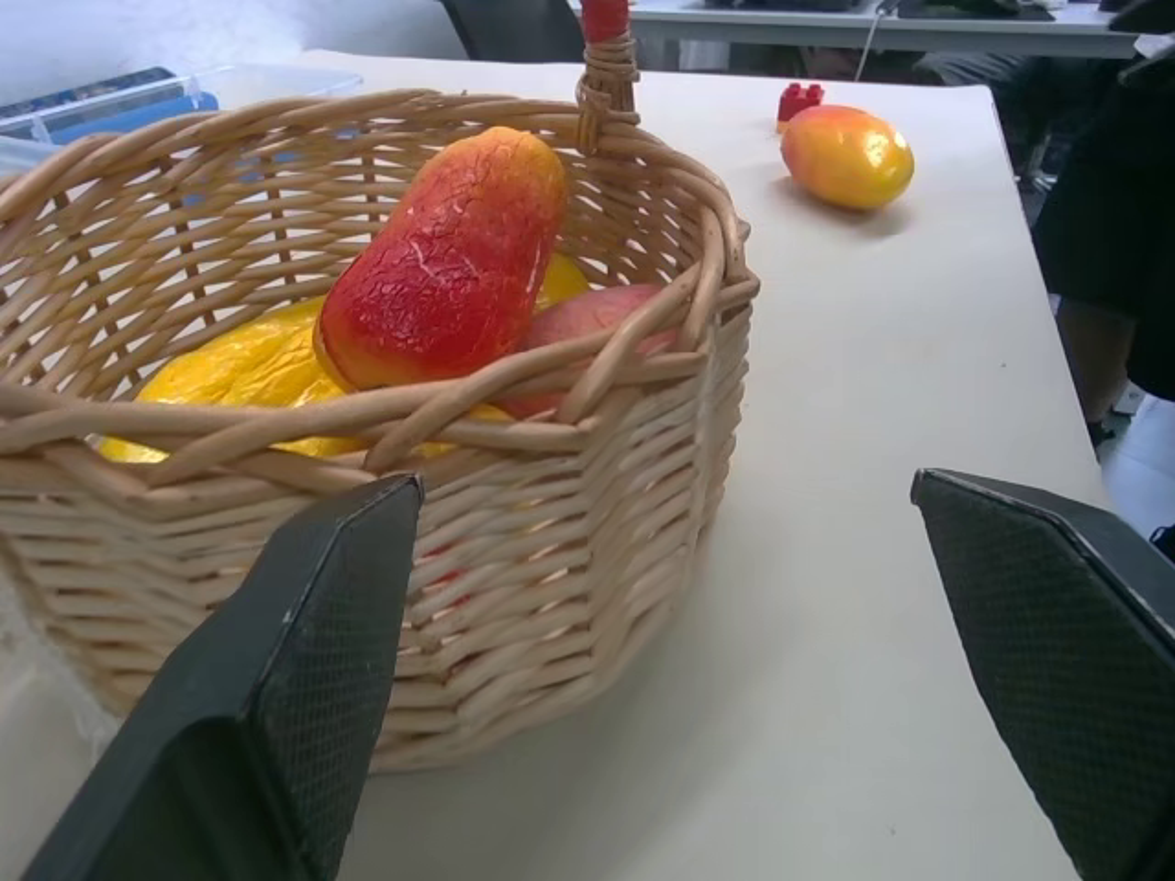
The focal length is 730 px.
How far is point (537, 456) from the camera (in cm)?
12.3
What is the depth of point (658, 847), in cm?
15.3
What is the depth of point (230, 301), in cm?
25.1
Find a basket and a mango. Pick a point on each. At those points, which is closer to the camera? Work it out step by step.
Basket: at (149, 239), depth: about 22.5 cm
Mango: at (434, 301), depth: about 17.5 cm
Comparison: 17.5 < 22.5
Answer: mango
